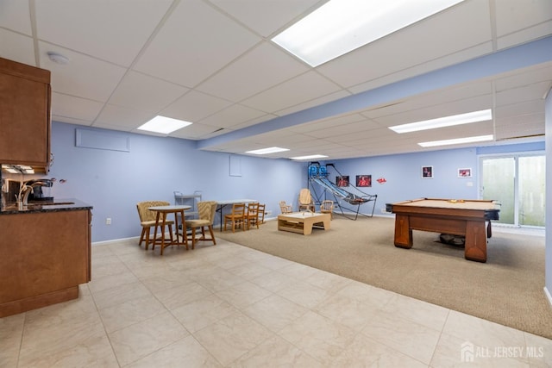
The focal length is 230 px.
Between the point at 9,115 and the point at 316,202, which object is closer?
the point at 9,115

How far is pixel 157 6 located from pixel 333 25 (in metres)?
1.30

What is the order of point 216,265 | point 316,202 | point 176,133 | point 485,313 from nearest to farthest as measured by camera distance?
point 485,313
point 216,265
point 176,133
point 316,202

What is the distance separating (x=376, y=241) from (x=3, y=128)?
19.4 feet

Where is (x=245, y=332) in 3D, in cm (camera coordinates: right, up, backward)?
(-26, -126, -193)

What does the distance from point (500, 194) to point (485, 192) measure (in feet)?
1.15

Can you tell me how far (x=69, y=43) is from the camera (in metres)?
1.99

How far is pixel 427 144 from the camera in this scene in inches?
251

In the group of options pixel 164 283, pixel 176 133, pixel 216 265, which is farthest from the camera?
pixel 176 133

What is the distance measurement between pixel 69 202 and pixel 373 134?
559 cm

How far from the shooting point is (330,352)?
5.56 ft

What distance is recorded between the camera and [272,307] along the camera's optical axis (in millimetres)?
2342

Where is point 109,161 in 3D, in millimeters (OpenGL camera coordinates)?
(-3649, 490, -4980)

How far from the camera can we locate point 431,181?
7.92 meters

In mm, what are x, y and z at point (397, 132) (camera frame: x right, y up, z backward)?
(2587, 1105, -4863)

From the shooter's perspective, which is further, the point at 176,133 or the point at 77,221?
the point at 176,133

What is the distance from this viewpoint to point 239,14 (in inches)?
64.9

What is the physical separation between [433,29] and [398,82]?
104 centimetres

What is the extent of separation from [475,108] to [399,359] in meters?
3.56

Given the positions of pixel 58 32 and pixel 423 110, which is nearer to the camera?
pixel 58 32

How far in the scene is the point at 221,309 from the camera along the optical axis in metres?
2.29

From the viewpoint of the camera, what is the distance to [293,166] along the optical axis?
10.1 metres

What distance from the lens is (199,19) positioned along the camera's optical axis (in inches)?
66.9
